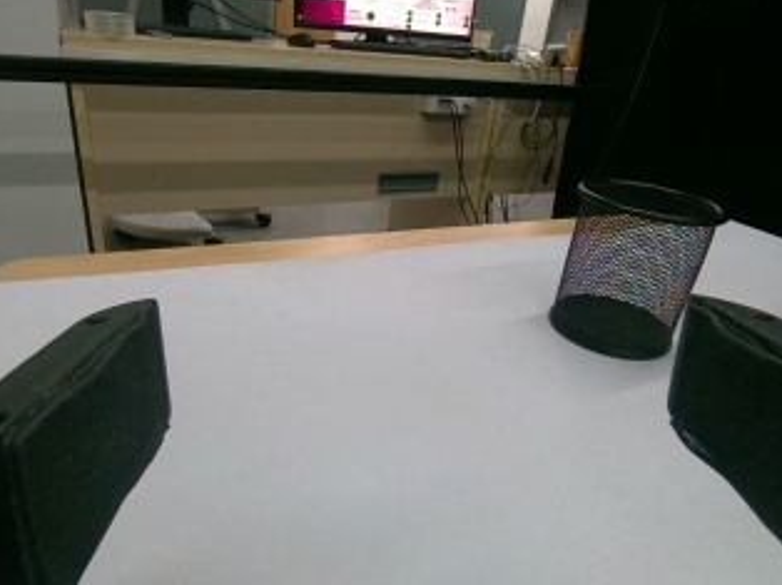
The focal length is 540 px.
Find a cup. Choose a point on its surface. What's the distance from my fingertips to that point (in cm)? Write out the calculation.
Where the fingertips would meet: at (407, 322), depth ≈ 11.4 cm
Cup: at (646, 227), depth ≈ 31.8 cm
Forward = object depth - fingertip depth = 31.8 - 11.4 = 20.4 cm
Right of the fingertips ≈ 15.8 cm
Down from the fingertips ≈ -4.2 cm
Total distance = √(forward² + right² + down²) = √(20.4² + 15.8² + (-4.2)²) = 26.1 cm
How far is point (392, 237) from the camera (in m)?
0.573
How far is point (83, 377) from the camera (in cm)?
6.8
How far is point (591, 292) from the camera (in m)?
0.352
